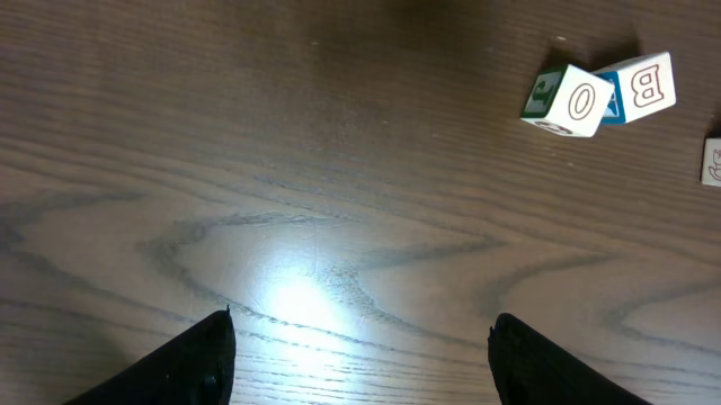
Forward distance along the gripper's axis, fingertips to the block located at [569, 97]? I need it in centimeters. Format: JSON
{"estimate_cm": 12.7}
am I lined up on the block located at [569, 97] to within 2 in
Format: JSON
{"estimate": false}
